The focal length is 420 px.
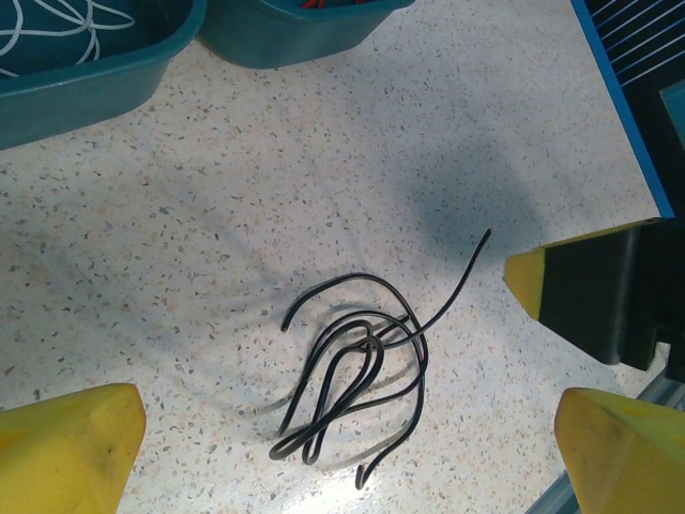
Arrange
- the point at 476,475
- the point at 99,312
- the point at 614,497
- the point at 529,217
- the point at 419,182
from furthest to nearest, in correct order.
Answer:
the point at 529,217
the point at 419,182
the point at 476,475
the point at 99,312
the point at 614,497

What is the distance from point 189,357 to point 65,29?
0.173 metres

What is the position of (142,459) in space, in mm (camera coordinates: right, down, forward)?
(-87, 89, 181)

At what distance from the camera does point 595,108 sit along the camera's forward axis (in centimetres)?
50.6

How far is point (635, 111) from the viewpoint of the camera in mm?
577

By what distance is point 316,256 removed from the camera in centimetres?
25.1

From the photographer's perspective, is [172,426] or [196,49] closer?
[172,426]

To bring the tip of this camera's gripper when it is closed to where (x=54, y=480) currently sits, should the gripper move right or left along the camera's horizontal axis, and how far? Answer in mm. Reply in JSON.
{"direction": "left", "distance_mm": 48}

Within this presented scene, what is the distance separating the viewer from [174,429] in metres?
0.190

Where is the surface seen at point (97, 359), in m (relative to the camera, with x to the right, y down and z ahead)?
(-0.108, 0.045, 0.182)

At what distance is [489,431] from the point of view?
0.939ft

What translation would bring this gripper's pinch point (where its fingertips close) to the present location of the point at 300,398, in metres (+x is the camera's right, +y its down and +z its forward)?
(-0.024, 0.042, 0.129)

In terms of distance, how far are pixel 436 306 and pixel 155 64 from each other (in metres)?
0.219

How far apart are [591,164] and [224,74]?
41.0 centimetres

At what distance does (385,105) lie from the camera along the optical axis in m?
0.316

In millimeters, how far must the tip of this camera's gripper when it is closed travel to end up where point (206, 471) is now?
135

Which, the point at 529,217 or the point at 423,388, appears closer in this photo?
the point at 423,388

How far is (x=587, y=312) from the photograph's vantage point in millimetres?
181

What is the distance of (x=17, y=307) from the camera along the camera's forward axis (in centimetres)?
17.2

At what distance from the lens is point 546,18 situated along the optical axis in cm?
49.7

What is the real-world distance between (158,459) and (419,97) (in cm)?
30.5

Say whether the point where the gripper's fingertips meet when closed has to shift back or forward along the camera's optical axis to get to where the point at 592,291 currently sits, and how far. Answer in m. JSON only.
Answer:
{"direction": "forward", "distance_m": 0.086}

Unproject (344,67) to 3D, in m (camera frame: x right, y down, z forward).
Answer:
(0.001, -0.138, 0.303)

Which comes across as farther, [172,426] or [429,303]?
[429,303]

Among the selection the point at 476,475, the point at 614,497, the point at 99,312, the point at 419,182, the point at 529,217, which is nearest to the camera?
the point at 614,497

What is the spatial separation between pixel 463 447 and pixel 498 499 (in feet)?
0.145

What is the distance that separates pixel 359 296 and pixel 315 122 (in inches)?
4.66
